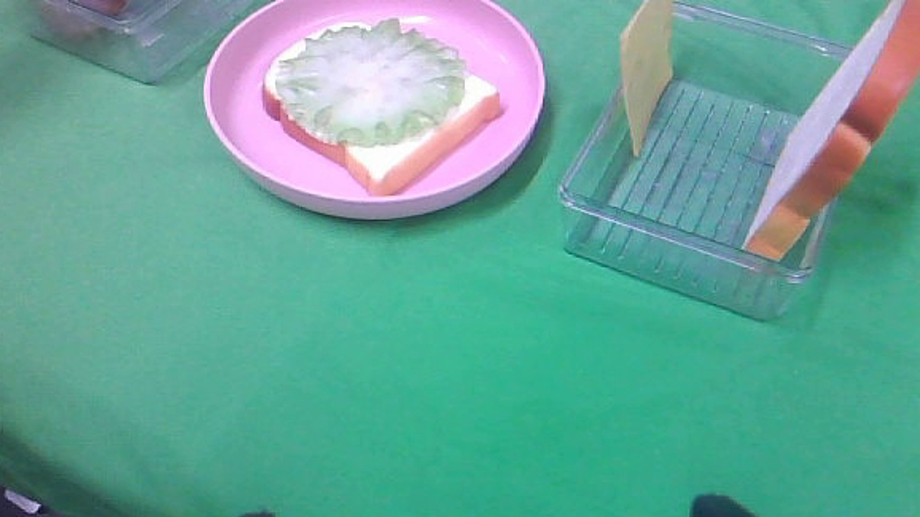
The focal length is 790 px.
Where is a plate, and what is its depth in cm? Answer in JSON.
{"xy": [497, 48], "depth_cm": 52.9}
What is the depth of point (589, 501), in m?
0.368
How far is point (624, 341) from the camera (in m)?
0.418
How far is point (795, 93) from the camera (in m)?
0.519
